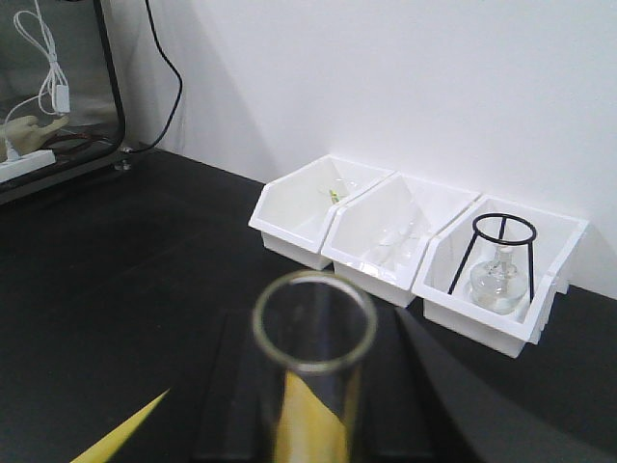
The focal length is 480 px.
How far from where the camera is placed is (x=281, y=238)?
0.791 meters

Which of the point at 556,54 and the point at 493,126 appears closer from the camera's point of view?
the point at 556,54

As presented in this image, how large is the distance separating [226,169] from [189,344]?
61.7 centimetres

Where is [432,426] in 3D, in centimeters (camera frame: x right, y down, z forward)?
(2.0, 3.4, 7.7)

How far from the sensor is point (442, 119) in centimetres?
78.0

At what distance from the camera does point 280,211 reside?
2.832ft

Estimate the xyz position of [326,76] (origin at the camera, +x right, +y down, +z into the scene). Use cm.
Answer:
(3.2, -26.1, 89.3)

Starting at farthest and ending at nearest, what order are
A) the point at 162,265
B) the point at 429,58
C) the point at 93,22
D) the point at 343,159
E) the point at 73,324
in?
the point at 93,22 → the point at 343,159 → the point at 162,265 → the point at 429,58 → the point at 73,324

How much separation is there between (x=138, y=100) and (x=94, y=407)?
3.118 feet

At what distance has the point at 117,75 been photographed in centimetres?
109.7

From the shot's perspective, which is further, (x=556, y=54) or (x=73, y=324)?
(x=73, y=324)

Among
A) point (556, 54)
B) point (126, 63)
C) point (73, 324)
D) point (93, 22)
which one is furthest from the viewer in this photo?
point (126, 63)

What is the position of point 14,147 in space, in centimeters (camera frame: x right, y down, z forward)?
(-63.5, -15.0, 104.1)

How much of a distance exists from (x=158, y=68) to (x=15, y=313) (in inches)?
27.69

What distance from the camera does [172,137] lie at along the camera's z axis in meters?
1.286

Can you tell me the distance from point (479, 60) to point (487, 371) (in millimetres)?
438

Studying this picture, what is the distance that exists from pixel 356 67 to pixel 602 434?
25.18 inches

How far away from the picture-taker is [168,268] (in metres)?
0.820

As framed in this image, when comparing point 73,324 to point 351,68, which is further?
point 351,68

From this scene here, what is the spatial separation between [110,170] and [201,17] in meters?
0.451

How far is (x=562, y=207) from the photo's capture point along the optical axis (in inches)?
28.16

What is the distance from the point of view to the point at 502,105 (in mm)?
712

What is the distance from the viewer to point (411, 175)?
2.822 feet
